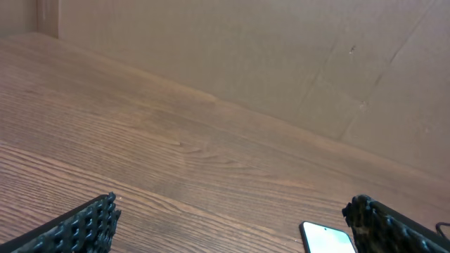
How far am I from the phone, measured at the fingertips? 1.7 inches
